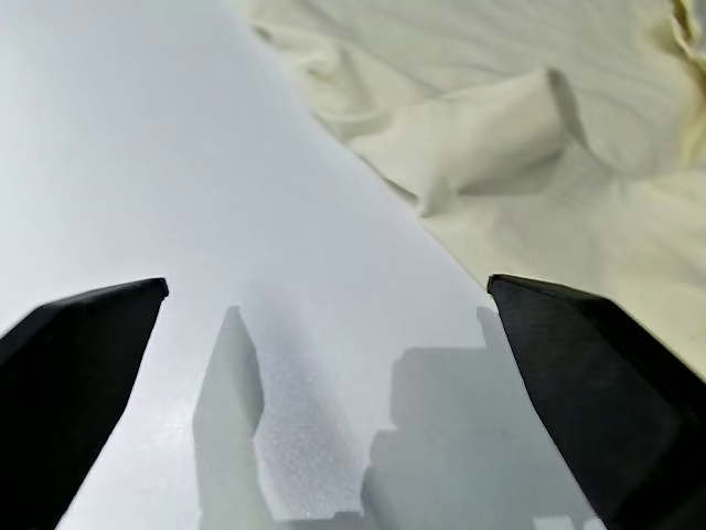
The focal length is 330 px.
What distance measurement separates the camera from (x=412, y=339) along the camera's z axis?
0.135m

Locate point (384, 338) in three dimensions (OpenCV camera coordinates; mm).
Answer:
(13, 23, 134)

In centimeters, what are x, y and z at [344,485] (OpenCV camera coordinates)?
(-0.3, 6.8, 11.2)

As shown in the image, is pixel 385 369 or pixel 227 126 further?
pixel 227 126

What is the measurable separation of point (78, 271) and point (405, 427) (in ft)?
0.489

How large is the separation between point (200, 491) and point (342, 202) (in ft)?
0.415

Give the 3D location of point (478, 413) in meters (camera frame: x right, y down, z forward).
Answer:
(0.046, 0.049, 0.123)

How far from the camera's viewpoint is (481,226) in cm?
15.1

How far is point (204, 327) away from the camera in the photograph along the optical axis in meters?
0.133

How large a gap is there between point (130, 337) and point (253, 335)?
0.166 ft

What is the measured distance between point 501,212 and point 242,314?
4.83 inches

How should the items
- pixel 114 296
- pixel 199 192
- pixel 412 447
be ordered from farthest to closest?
pixel 199 192, pixel 412 447, pixel 114 296

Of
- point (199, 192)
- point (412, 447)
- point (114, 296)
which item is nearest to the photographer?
point (114, 296)

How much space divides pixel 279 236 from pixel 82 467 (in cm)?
10.6

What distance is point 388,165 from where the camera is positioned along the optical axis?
16.4 cm

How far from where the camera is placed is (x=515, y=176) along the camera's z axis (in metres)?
0.158

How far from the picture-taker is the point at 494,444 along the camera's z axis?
0.119 metres

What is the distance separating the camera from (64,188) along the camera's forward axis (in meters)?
0.160

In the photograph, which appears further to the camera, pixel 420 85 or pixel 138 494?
pixel 420 85

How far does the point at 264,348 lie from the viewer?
0.130m

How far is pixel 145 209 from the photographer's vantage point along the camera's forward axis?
15.7cm

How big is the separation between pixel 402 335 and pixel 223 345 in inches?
2.78

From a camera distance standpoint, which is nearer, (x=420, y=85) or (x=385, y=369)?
(x=385, y=369)
